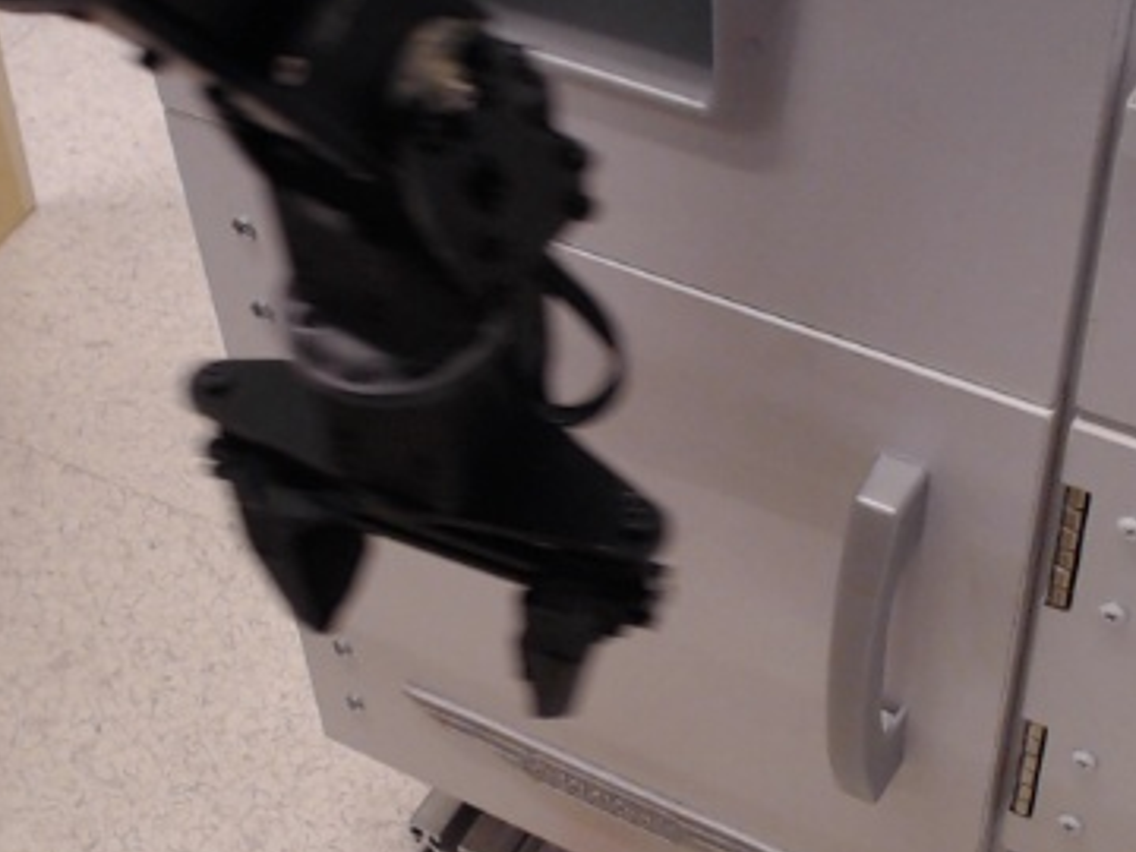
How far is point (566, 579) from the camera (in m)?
0.38
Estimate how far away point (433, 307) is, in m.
0.33
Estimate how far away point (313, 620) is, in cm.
42.8
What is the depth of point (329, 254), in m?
0.32
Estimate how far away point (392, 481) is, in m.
0.37
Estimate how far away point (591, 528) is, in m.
0.37
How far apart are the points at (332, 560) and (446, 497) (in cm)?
7.0
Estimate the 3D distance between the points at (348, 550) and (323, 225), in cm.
13.5
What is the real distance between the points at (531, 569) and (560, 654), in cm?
2.0
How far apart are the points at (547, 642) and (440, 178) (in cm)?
12.6
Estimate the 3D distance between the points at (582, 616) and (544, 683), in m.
0.03
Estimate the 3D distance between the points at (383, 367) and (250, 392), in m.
0.06
